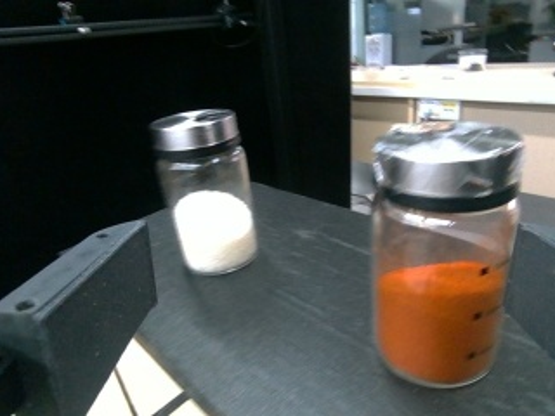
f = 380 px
Q: So how far away from us is point (444, 82) in this picture?
(A) 2.41 m (B) 1.52 m
A: (B)
Q: Figure out whether point (533, 141) or point (389, 84) is nearer the camera.
(A) point (533, 141) (B) point (389, 84)
A: (A)
Q: Point (398, 99) — depth?
(A) 2.92 m (B) 0.93 m (C) 1.65 m (D) 0.53 m
A: (C)
Q: More than 0.75 m between the camera and point (460, 85)?
(A) Yes (B) No
A: (A)
Q: What distance separates point (550, 136) from the camera?
(A) 1.32 m (B) 0.90 m
A: (A)
Q: Depth reading at point (547, 155)?
(A) 0.93 m (B) 1.34 m (C) 1.94 m
A: (B)
Q: I need the actual distance from point (398, 99) to point (533, 141), not the on-screen one.
(A) 4.98 m (B) 0.56 m (C) 1.16 m (D) 2.41 m
A: (B)
